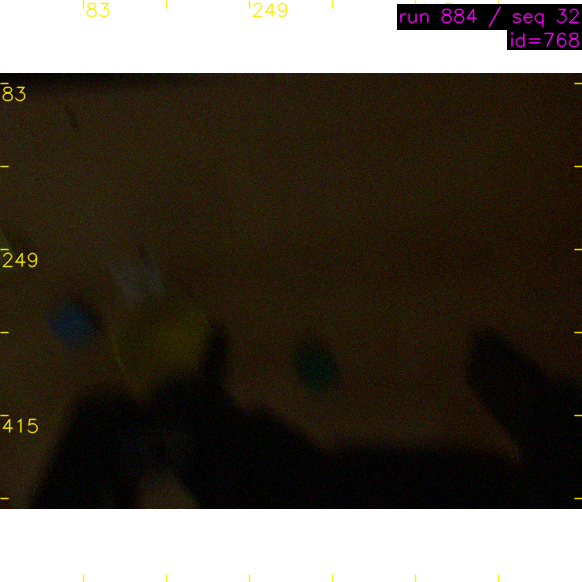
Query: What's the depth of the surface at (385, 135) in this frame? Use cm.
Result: Looks like 43.9 centimeters.
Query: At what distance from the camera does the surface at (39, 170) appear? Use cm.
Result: It's 37.7 centimeters away.
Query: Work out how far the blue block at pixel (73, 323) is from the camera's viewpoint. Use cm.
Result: 38.0 centimeters, roughly.
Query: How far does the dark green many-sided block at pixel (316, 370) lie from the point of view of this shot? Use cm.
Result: About 42.8 centimeters.
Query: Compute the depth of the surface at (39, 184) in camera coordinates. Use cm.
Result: Depth: 37.9 centimeters.
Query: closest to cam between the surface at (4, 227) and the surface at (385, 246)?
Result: I'd say the surface at (4, 227).
